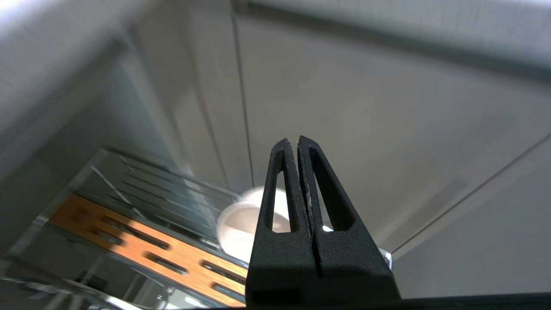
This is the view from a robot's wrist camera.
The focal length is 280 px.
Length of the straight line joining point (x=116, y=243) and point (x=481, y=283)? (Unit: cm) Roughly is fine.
about 60 centimetres
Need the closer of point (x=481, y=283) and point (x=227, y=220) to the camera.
point (x=227, y=220)
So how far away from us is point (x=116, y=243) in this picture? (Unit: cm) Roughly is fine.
about 38 centimetres
